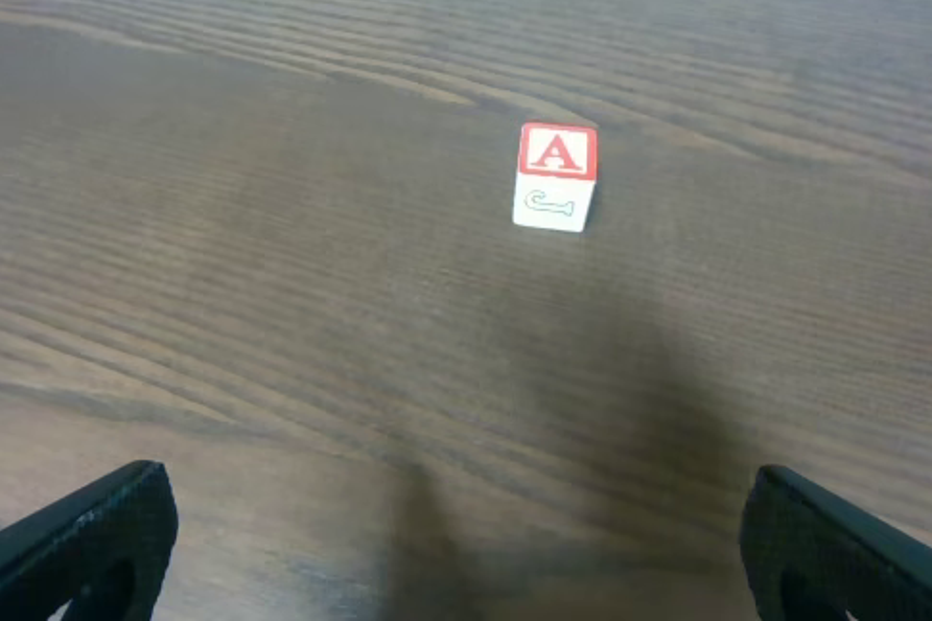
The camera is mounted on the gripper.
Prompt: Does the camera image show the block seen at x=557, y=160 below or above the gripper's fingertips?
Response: above

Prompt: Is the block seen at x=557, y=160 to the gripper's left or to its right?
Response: right

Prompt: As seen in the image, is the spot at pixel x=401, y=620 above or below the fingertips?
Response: below

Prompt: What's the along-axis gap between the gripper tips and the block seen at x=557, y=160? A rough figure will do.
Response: 164 mm

